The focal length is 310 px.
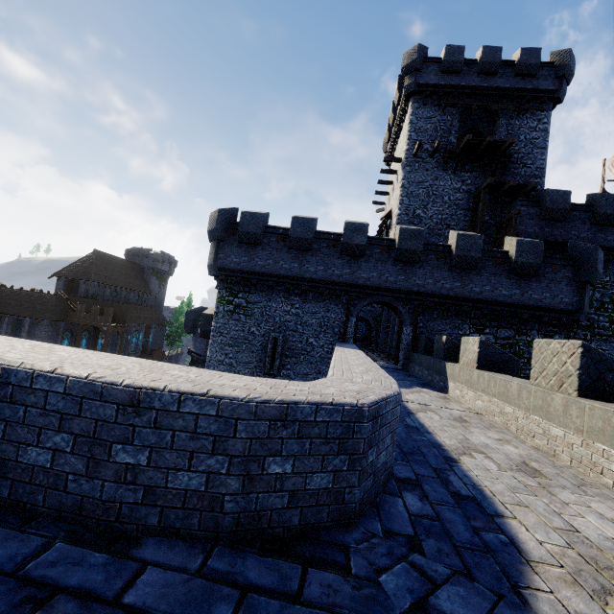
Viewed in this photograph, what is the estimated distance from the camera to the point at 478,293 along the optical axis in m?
16.5

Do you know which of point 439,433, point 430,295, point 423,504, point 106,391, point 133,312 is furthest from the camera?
point 133,312

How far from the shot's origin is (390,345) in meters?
26.1

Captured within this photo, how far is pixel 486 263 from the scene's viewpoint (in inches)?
654

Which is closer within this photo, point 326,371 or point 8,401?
point 8,401

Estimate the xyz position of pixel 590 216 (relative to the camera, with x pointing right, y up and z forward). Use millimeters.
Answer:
(17401, 5565, 18844)

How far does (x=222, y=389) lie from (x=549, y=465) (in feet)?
17.5

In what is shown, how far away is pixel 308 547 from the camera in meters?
2.26

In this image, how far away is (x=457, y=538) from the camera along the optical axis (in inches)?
101

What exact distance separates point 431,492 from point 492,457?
2178 millimetres

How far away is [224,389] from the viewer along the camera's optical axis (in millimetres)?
2357

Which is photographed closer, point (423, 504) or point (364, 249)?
point (423, 504)

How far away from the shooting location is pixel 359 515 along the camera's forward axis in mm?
2633

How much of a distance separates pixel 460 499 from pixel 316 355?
47.3 ft

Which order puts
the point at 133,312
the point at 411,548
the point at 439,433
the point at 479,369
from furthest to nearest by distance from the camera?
1. the point at 133,312
2. the point at 479,369
3. the point at 439,433
4. the point at 411,548

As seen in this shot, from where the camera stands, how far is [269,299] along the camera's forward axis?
18.2 metres

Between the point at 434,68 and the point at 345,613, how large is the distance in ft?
97.4

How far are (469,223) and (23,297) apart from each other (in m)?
51.7

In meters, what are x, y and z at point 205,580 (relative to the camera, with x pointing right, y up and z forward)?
(-0.61, -1.64, 1.84)

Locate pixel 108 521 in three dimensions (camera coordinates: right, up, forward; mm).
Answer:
(-1368, -1480, 2119)

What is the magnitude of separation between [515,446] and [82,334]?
5247cm

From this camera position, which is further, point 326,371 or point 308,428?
point 326,371

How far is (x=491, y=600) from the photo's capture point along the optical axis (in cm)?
200
